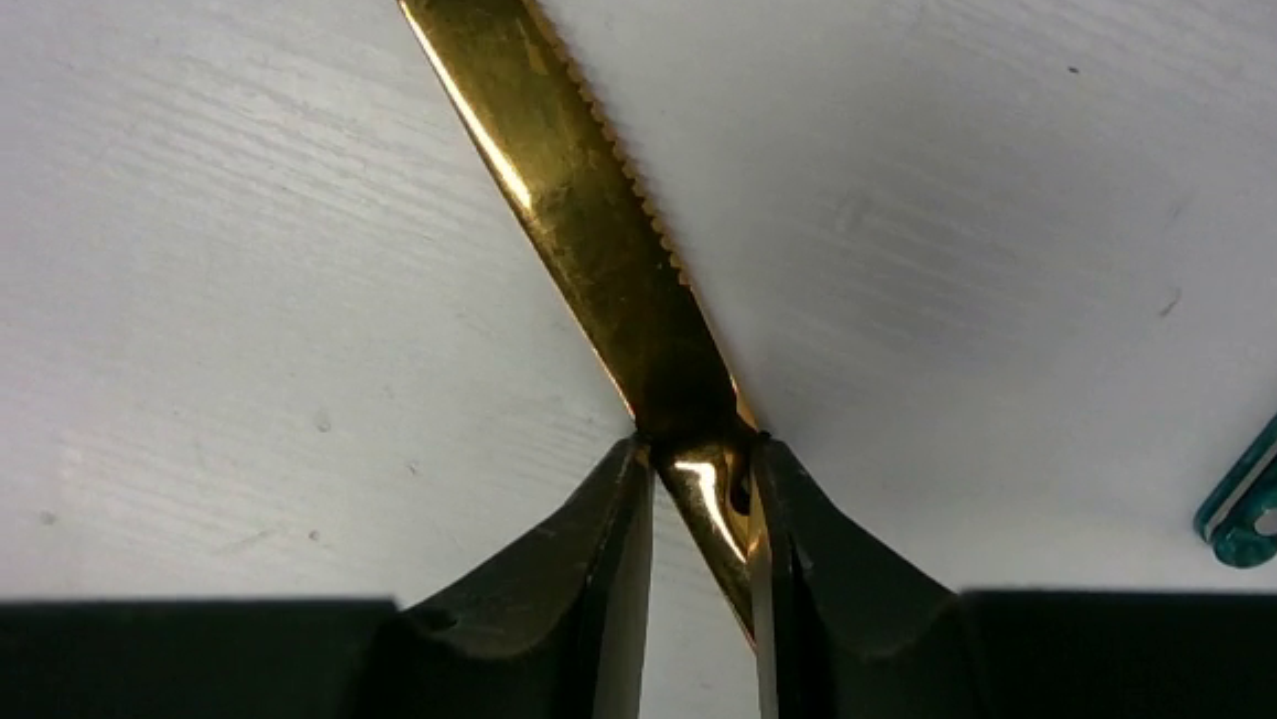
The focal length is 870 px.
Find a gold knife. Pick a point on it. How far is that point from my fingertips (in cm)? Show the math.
Where the fingertips would meet: pixel (698, 458), depth ≈ 14.9 cm
Gold knife: pixel (521, 98), depth ≈ 11.8 cm
Forward = object depth - fingertip depth = 11.8 - 14.9 = -3.1 cm
Right of the fingertips ≈ -2.4 cm
Down from the fingertips ≈ -5.3 cm
Distance = √(forward² + right² + down²) = √((-3.1)² + (-2.4)² + (-5.3)²) = 6.6 cm
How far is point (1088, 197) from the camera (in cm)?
12.6
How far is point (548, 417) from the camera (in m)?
0.146
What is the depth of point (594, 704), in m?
0.068
